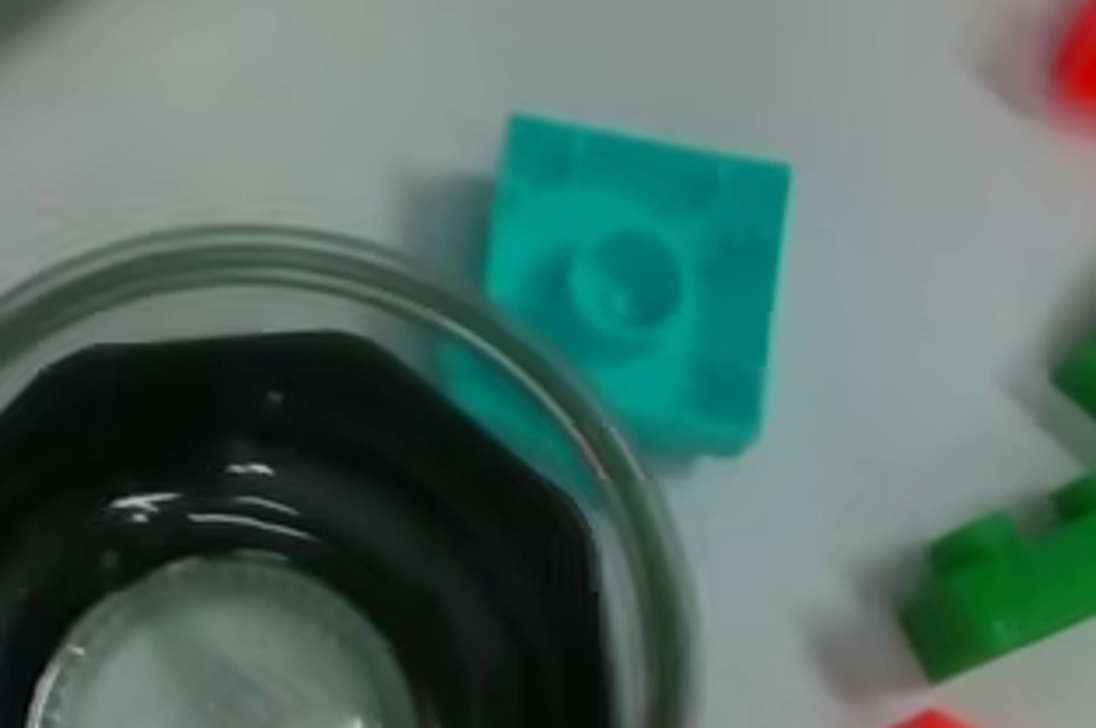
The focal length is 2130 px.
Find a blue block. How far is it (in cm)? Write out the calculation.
Pixel: (635, 250)
Edge pixels: (488, 271), (773, 311)
Apparent size = sqrt((773 - 488)^2 + (311 - 271)^2) = 288 px
Physical size: about 3.1 cm
Distance from the camera = focal length * physical size / apparent size = 2130 * 3.1 / 288 = 22.9 cm
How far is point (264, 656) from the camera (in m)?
0.224
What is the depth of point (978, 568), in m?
0.223
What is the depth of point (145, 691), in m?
0.222
